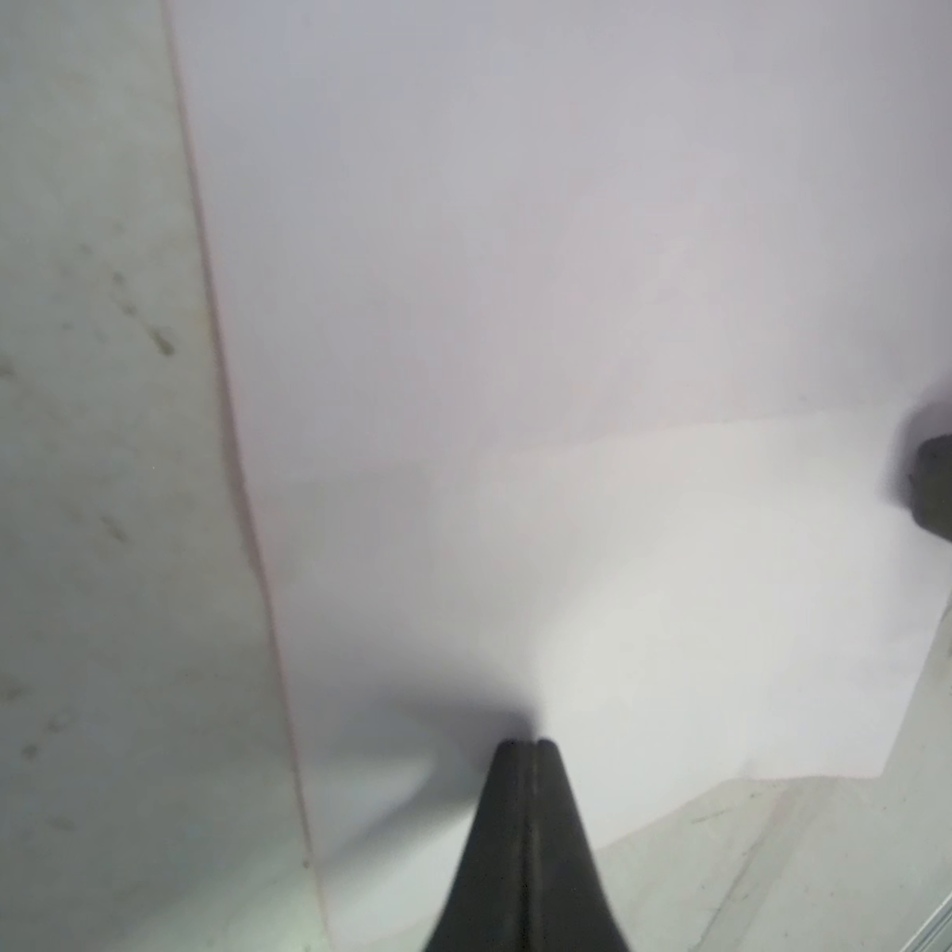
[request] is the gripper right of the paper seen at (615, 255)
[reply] no
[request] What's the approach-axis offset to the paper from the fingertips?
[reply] 17 millimeters
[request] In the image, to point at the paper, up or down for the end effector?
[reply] up
